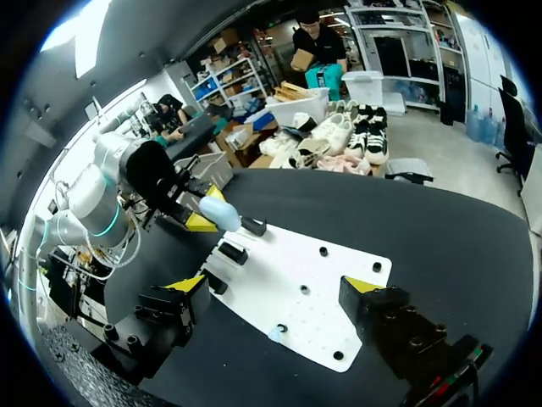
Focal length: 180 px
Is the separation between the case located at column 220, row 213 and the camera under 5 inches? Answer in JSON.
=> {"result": false}
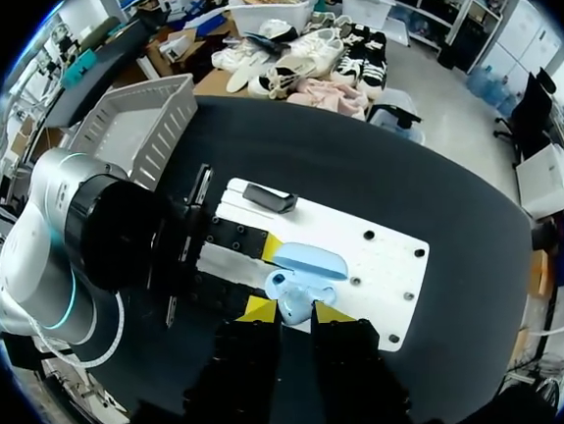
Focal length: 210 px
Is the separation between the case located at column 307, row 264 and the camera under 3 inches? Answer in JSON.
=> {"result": false}
